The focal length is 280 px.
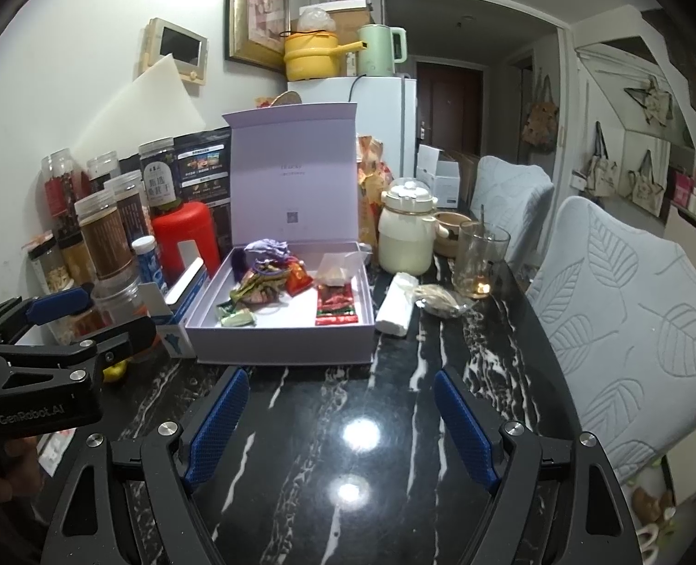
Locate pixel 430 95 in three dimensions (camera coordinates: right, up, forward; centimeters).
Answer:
(111.2, 251.5, 309.1)

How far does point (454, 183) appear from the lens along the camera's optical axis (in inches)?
32.32

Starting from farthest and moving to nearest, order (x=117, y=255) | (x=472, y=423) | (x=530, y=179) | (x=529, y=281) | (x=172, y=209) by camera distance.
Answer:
(x=529, y=281), (x=530, y=179), (x=172, y=209), (x=117, y=255), (x=472, y=423)

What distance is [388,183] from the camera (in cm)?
48.6

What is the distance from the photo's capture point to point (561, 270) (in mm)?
395

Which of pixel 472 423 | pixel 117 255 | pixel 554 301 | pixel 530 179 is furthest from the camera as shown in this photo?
pixel 530 179

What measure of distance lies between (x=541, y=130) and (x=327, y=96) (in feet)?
5.62

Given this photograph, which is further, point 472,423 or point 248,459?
point 248,459

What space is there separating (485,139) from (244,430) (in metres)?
4.04

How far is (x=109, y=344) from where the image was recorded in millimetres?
93

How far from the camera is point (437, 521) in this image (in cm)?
16.4

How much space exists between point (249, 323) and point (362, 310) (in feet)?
0.53

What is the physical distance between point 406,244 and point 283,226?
208mm

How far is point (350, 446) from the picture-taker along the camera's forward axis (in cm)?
23.4

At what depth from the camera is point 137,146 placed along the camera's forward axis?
1.327 ft

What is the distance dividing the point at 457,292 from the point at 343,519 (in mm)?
372

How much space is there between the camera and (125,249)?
277mm

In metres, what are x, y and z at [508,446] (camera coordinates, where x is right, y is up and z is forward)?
(0.051, -0.051, 0.067)

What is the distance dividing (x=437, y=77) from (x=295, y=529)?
421.5 cm

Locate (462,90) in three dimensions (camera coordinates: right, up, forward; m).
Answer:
(1.543, 2.567, 2.926)

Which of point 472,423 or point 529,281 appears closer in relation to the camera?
point 472,423

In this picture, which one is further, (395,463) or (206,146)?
(206,146)

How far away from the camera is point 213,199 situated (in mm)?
452
